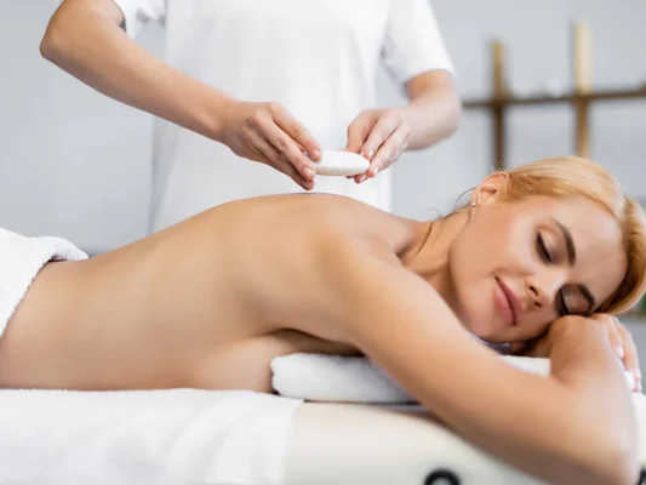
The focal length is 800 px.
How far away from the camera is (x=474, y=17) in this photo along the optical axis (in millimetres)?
3793

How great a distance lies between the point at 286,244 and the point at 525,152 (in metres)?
2.87

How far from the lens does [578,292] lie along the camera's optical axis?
1.16 metres

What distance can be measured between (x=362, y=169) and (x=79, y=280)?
0.45 meters

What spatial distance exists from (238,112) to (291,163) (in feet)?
0.48

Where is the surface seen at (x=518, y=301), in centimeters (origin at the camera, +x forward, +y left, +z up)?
(110, -27, -8)

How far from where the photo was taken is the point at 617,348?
3.67ft

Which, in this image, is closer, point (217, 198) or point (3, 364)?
point (3, 364)

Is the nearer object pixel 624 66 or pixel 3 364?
pixel 3 364

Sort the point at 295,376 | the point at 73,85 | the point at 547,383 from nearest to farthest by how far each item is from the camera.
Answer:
the point at 547,383
the point at 295,376
the point at 73,85

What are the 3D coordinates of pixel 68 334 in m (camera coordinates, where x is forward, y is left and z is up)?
(1.11, 0.35, -0.13)

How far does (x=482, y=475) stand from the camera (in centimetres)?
82

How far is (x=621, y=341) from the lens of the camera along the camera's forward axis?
45.0 inches

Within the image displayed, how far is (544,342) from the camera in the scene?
115 centimetres

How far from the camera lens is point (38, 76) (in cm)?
320

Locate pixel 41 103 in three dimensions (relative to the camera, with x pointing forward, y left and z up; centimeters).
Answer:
(322, 113, 56)

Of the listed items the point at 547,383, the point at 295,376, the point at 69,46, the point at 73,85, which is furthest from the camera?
the point at 73,85

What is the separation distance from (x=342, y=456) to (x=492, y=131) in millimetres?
3096

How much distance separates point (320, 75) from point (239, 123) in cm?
47

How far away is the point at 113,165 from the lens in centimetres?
345

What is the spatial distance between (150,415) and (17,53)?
8.46 feet

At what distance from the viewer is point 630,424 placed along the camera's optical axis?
31.9 inches

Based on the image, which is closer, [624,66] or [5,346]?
[5,346]
